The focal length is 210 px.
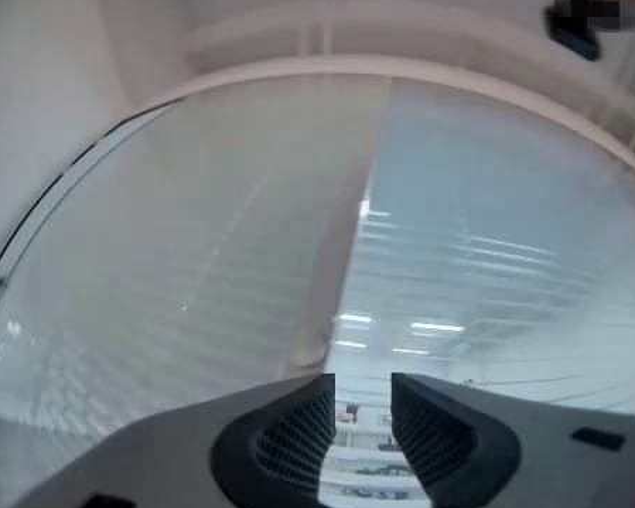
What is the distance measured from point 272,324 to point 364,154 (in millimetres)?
305

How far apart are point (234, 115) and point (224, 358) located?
67.7 centimetres

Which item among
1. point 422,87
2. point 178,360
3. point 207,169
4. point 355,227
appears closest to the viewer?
point 178,360

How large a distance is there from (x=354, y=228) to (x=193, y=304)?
192 millimetres

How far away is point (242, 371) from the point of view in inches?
6.39

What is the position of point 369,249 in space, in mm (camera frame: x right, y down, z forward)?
(55, -5, 222)

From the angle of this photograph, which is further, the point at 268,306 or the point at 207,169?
the point at 207,169

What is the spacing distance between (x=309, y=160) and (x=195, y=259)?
231mm

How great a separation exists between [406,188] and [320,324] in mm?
222

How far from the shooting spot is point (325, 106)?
20.96 inches

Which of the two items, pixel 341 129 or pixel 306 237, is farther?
pixel 341 129

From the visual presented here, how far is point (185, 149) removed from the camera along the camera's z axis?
47.7 centimetres

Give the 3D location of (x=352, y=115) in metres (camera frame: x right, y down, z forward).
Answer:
(0.076, -0.344, 0.475)

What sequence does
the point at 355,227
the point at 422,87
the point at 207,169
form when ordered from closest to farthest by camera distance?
1. the point at 355,227
2. the point at 207,169
3. the point at 422,87

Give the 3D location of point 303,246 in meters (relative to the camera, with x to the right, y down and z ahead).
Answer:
(-0.015, -0.008, 0.233)

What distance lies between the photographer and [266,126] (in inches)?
18.88

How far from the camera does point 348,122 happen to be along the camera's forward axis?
0.45 metres

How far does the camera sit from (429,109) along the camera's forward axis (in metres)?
0.50

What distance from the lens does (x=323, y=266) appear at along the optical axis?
211mm

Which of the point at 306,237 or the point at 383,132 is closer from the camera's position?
the point at 306,237

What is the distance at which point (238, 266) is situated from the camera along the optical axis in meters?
0.23

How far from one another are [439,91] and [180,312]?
1048mm

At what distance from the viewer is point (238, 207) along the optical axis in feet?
0.97
